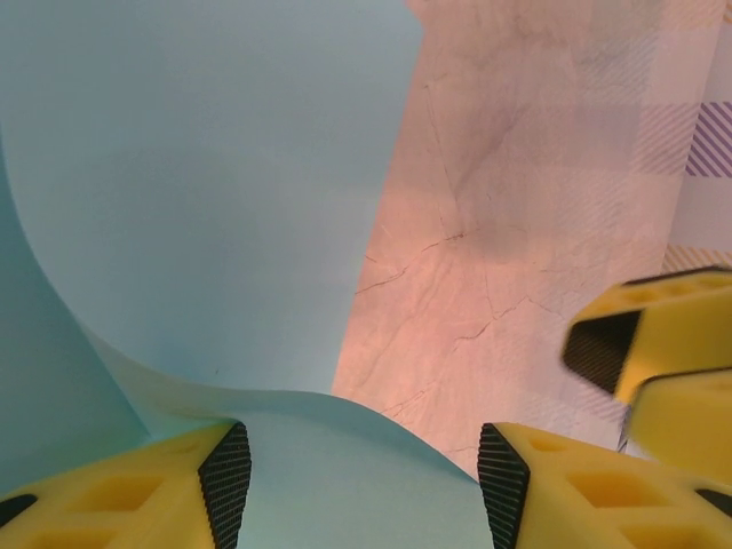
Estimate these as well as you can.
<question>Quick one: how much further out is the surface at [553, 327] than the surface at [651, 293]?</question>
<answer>13.9 centimetres.</answer>
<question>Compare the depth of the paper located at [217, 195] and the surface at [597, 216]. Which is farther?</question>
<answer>The surface at [597, 216].</answer>
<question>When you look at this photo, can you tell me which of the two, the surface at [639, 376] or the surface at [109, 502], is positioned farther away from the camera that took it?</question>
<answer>The surface at [639, 376].</answer>
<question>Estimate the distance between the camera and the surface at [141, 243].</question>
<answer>8.6 centimetres.</answer>
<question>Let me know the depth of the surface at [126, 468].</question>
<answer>7.0 centimetres.</answer>
